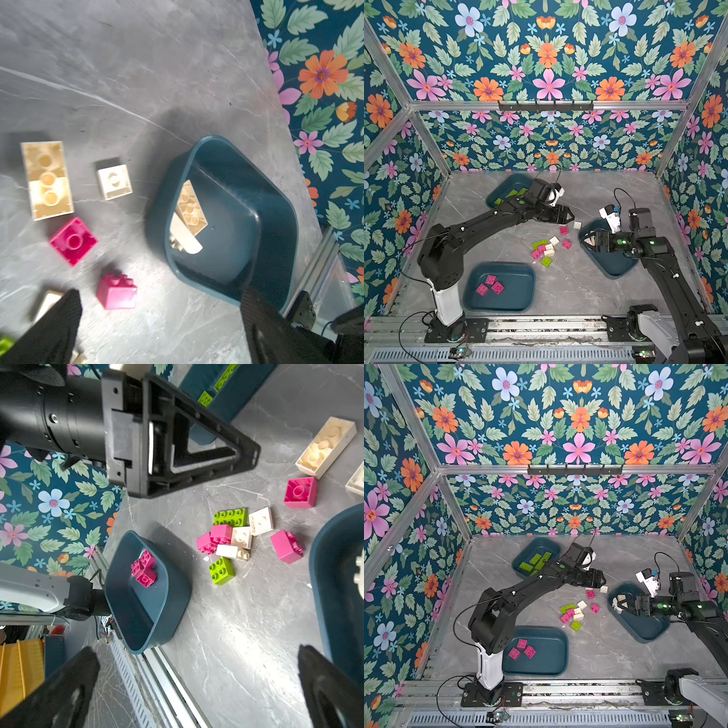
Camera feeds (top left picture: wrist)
<question>Sideways, where's the small white square at x=114, y=182 compared to the fingertips? (in cm) Tell me briefly.</question>
<answer>Approximately 5.3 centimetres left.</answer>
<question>Is the gripper going to be short of the upturned cream brick at x=47, y=180 even after moving 20 centimetres in the direction it points?</question>
<answer>no</answer>
<question>Relative to my gripper, is the upturned cream brick at x=47, y=180 on the left or the right? Tell me briefly.</question>
<answer>Left.</answer>
<question>Estimate how much forward motion is left before the fingertips draw level with the small white square at x=114, y=182. (in cm) Tell me briefly.</question>
<answer>About 14.1 centimetres, forward only.</answer>
